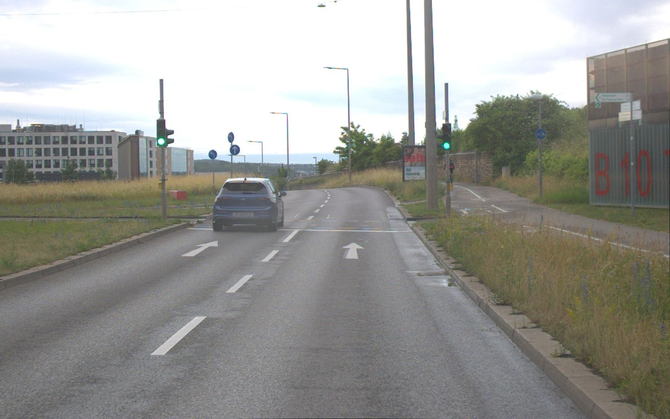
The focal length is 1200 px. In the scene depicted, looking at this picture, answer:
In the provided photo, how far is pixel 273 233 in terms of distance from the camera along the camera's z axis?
3025 cm

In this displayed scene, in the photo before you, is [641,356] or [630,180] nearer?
[641,356]

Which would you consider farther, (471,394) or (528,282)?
(528,282)

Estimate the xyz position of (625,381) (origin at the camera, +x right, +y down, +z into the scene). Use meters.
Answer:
(2.00, 1.20, 8.18)

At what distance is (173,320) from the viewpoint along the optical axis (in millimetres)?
12879

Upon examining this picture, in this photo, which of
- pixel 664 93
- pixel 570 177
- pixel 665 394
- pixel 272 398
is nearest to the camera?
pixel 665 394

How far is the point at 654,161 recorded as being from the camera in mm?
38482

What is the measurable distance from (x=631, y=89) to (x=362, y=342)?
1223 inches

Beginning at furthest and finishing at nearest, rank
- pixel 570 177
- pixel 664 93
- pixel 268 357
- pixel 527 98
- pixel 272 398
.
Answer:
1. pixel 527 98
2. pixel 570 177
3. pixel 664 93
4. pixel 268 357
5. pixel 272 398

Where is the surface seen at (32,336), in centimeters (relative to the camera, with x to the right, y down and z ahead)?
(-288, 125, 1147)

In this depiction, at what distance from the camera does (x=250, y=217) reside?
3138 cm

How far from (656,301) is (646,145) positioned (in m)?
28.4

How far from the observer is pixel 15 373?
924 centimetres

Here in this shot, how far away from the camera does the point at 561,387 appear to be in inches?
356

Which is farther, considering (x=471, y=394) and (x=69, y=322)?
(x=69, y=322)

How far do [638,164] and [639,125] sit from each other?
1.30 meters

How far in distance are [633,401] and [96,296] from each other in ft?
29.9

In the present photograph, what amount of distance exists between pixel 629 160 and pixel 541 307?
28.6 metres

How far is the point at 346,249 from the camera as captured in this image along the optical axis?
2493 centimetres

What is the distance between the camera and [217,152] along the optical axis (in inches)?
3034

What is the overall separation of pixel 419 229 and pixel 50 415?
2554 cm

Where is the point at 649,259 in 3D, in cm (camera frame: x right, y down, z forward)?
(362, 62, 1366)

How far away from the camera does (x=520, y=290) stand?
45.8 ft
